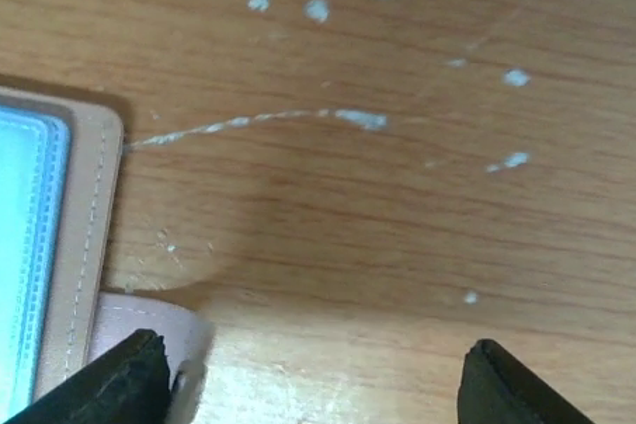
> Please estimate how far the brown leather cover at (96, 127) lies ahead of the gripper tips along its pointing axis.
about 4 centimeters
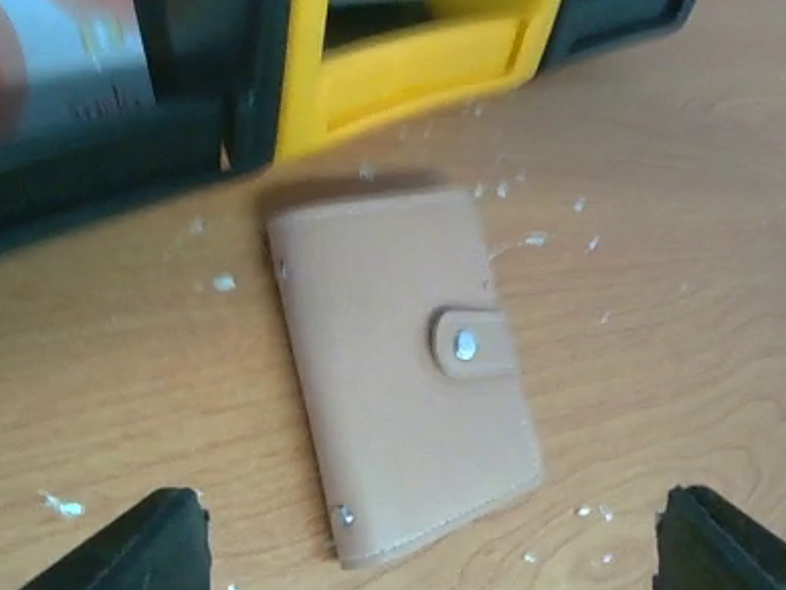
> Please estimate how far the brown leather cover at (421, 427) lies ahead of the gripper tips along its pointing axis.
about 12 centimeters
